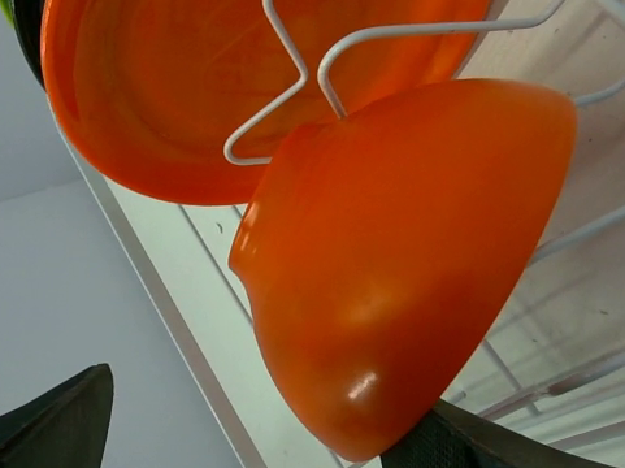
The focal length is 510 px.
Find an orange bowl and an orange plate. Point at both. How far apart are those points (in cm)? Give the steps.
Orange bowl: pixel (415, 260), depth ~ 9.4 cm
Orange plate: pixel (207, 78), depth ~ 16.5 cm
Offset across the image ~ 7.9 cm
Depth offset = 16.5 - 9.4 = 7.1 cm
Straight-line distance = sqrt(offset across the image**2 + depth offset**2) = sqrt(7.9**2 + 7.1**2) = 10.6 cm
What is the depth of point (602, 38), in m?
0.15
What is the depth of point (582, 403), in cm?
20.3
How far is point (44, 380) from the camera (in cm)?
63.3
